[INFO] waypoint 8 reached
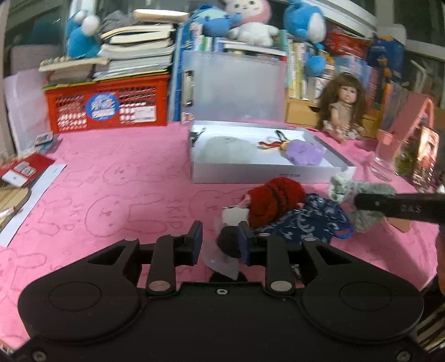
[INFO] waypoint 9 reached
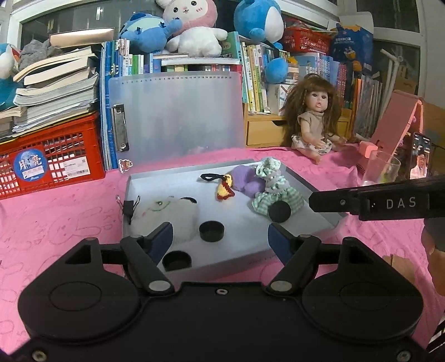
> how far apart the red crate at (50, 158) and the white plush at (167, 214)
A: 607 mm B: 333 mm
B: 333 mm
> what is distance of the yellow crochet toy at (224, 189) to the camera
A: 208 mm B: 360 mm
B: 360 mm
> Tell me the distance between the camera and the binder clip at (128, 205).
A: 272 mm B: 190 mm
A: 272 mm
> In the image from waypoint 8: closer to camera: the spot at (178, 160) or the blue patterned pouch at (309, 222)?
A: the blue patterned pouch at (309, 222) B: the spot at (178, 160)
A: the blue patterned pouch at (309, 222)
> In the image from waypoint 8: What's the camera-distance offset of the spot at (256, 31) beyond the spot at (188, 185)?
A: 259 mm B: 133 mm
A: 259 mm
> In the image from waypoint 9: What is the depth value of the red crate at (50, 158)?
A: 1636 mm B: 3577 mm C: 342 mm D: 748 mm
C: 342 mm
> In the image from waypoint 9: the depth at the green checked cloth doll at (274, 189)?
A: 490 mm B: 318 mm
B: 318 mm
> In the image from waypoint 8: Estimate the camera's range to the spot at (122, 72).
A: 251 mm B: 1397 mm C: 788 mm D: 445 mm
D: 445 mm
